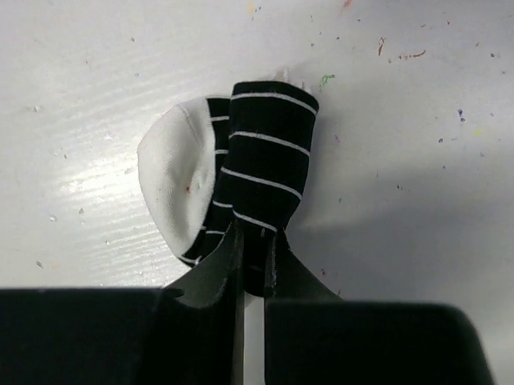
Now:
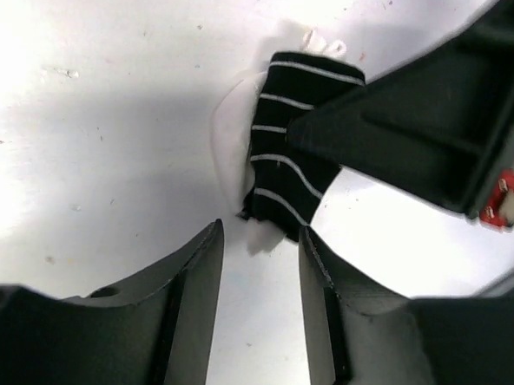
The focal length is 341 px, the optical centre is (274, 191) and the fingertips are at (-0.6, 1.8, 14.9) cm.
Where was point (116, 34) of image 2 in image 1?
[63, 68]
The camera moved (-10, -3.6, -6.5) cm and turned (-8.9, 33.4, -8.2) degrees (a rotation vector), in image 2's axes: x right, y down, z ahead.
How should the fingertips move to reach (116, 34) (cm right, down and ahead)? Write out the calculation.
Same point in image 1: (63, 68)
Lens distortion: small
Corrected for the turn = (63, 68) rotated by (8.9, -33.4, 8.2) degrees = (-485, -269)
Parallax in x = -485 − 116 = -601 px
Pixels from centre = -485 − 274 = -759 px
Depth = (focal length × move right − pixels from centre × move ahead) ÷ parallax = (341 × (-10) − (-759) × (-6.5)) ÷ (-601) = (-3410 − 4933.5) ÷ (-601) = -8343.5 ÷ (-601) = 13.9 cm
Right of the camera = (x − centre x) × depth ÷ focal length = (116 − 274) × 13.9 ÷ 341 = -6.4 cm
Down from the camera = (y − centre y) × depth ÷ focal length = (34 − 191) × 13.9 ÷ 341 = -6.4 cm
From the fingertips = (right, down, depth) − fingertips = (-6.4, -6.4, 13.9) − (-0.6, 1.8, 14.9) = (-5.8, -8.2, -1.0) cm
Between the fingers? no
